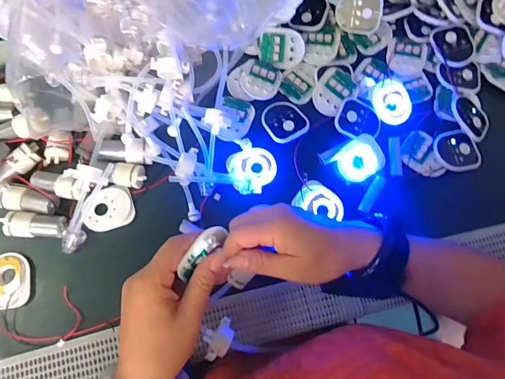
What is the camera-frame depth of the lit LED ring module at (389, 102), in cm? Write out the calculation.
Edge pixels: (391, 79), (391, 125)
Physical size across the line of sight ≈ 5.8 cm
Size in pixels = 125 - 79 = 46 px
Focal length ≈ 370 px
Depth = focal length × physical size / size in pixels = 370 × 5.8 / 46 = 46.7 cm
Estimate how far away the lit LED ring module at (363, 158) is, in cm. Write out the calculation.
Edge pixels: (339, 172), (379, 145)
Physical size across the line of sight ≈ 5.8 cm
Size in pixels = √((379 - 339)² + (172 - 145)²) = 48 px
Depth = focal length × physical size / size in pixels = 370 × 5.8 / 48 = 44.7 cm
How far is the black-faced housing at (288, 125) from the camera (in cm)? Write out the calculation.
Edge pixels: (272, 103), (296, 138)
Physical size across the line of sight ≈ 5.4 cm
Size in pixels = √((296 - 272)² + (138 - 103)²) = 42 px
Depth = focal length × physical size / size in pixels = 370 × 5.4 / 42 = 47.6 cm
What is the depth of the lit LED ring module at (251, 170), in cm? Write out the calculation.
Edge pixels: (226, 167), (277, 167)
Physical size across the line of sight ≈ 6.0 cm
Size in pixels = 277 - 226 = 51 px
Depth = focal length × physical size / size in pixels = 370 × 6.0 / 51 = 43.5 cm
